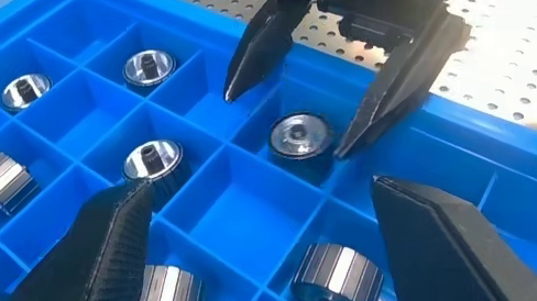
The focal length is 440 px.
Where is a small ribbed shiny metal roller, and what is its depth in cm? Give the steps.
Position in the image: (338, 282)
Opposite edges: (300, 265), (376, 300)
Apparent size = √((376 - 300)² + (300 - 265)²) = 84 px
Actual size ≈ 3.4 cm
Distance from the camera = focal length · actual size / apparent size = 440 · 3.4 / 84 = 17.8 cm
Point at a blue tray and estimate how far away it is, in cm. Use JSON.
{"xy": [240, 225], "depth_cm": 22.0}
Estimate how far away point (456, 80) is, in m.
0.277
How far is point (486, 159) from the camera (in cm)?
18.7
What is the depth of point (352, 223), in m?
0.194
